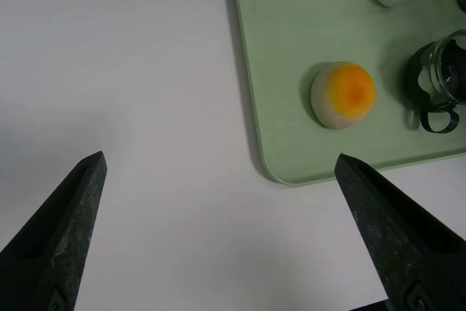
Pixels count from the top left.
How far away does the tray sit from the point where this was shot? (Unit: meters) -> 0.319
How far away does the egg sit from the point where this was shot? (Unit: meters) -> 0.291
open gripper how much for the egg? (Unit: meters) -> 0.063
